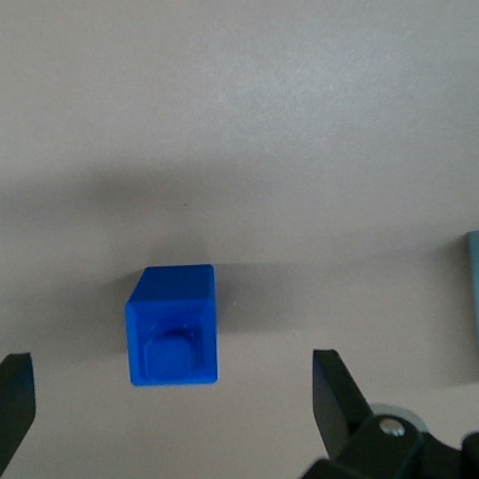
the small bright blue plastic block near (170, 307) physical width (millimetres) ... 46
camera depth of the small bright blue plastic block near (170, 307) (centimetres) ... 24.4
